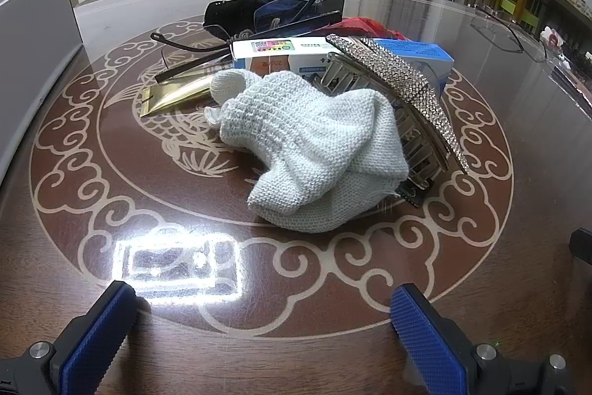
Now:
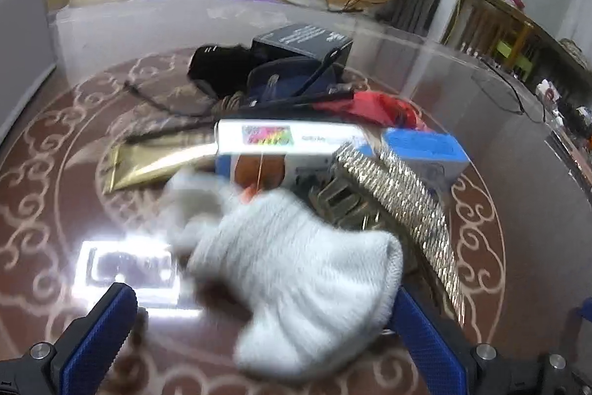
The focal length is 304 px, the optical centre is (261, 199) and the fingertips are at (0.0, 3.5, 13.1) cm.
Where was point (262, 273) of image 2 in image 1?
[271, 128]
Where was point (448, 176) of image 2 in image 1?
[438, 76]
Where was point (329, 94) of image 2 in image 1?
[322, 18]
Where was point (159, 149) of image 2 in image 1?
[185, 80]
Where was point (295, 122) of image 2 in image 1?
[295, 37]
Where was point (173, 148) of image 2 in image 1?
[198, 77]
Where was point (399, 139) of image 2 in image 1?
[385, 43]
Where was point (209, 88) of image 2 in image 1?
[222, 29]
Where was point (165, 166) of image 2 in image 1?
[192, 90]
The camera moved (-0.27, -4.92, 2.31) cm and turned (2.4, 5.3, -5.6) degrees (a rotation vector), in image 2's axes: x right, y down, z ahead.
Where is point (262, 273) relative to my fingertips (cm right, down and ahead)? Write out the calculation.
In image 1: (271, 128)
Lens distortion: small
With the camera's turn undone = (271, 128) rotated by (-2.4, -5.3, 5.6) degrees = (249, 141)
Shift in y = 141 - 273 = -132 px
Pixels from centre = 141 - 199 = -58 px
Depth = (focal length * move down - pixels from centre * move ahead) / shift = (304 * (-4.92) - (-58) * 2.31) / (-132) = (-1495.68 - (-133.98)) / (-132) = -1361.7 / (-132) = 10.3 cm
Right of the camera = (x - centre x) * depth / focal length = (262 - 261) * 10.3 / 304 = 0.0 cm
Down from the camera = (y - centre y) * depth / focal length = (273 - 199) * 10.3 / 304 = 2.5 cm
From the fingertips = (right, down, depth) - fingertips = (0.0, 2.5, 10.3) - (0.0, 3.5, 13.1) = (0.0, -1.0, -2.8) cm
If I closed now, would that point be between the fingertips? maybe
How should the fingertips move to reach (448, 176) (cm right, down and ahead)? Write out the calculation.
In image 1: (438, 76)
Lens distortion: too large to triangulate
Estimated depth: about 15.3 cm
Right of the camera: about 10.9 cm
Down from the camera: about -1.3 cm
From the fingertips = (right, down, depth) - fingertips = (10.9, -1.3, 15.3) - (0.0, 3.5, 13.1) = (10.9, -4.8, 2.2) cm
If I closed now, would that point be between the fingertips? no
